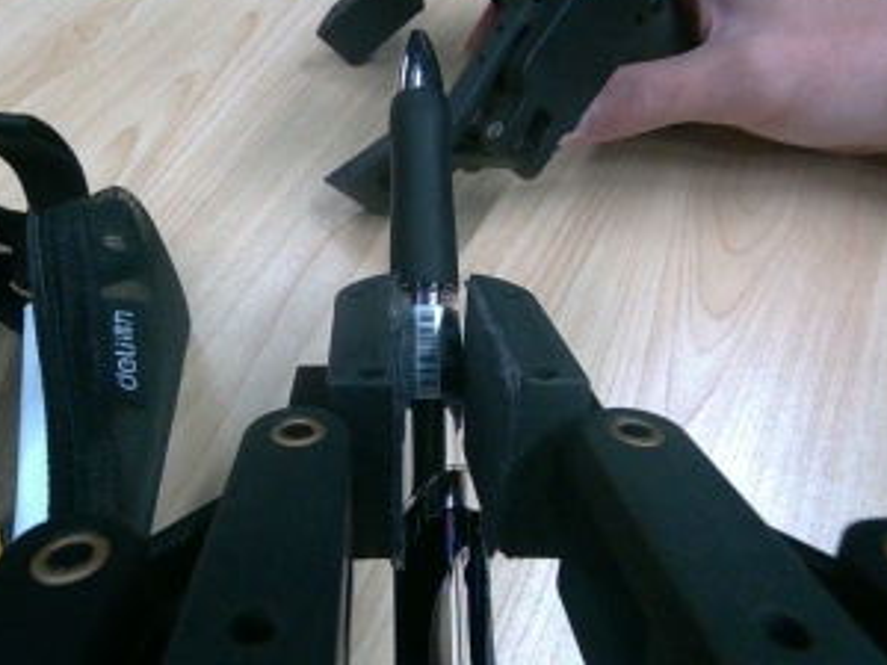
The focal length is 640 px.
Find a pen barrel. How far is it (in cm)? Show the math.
Pixel: (424, 217)
Edges: (394, 186), (450, 186)
Size in the image = 450 - 394 = 56 px
Real size ≈ 1.0 cm
Distance from the camera = focal length × real size / size in the image = 640 × 1.0 / 56 = 11.4 cm
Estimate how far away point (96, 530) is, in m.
0.06
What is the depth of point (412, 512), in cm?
9.0
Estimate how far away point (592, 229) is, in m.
0.23
